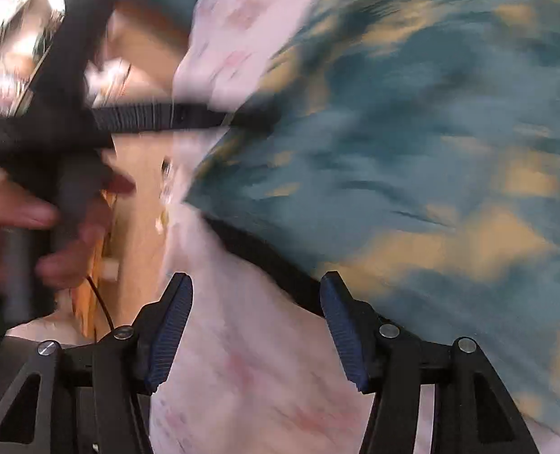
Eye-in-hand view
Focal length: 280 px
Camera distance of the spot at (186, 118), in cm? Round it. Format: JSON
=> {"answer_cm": 12}
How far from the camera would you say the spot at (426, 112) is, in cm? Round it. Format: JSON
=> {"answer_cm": 16}
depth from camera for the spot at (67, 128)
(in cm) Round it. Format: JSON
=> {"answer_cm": 9}
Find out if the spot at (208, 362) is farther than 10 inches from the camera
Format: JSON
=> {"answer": false}
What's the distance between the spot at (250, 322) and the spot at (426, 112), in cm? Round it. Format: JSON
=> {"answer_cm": 20}
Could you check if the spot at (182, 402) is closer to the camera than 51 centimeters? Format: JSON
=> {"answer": true}
